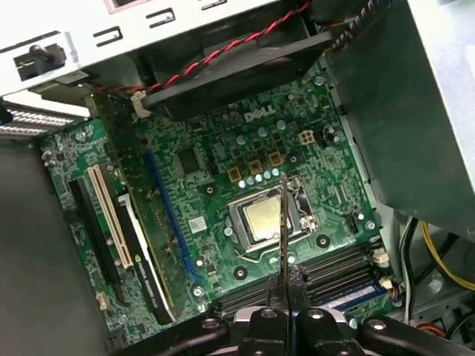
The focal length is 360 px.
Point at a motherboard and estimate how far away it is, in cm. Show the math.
Position in the image: (171, 202)
Edge pixels: (71, 227), (364, 188)
Apparent size = √((364 - 71)² + (227 - 188)²) = 296 px
Physical size ≈ 24.8 cm
Distance = focal length × physical size / apparent size = 360 × 24.8 / 296 = 30.2 cm
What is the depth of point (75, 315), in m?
0.262
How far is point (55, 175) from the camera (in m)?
0.289
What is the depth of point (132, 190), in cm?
22.5
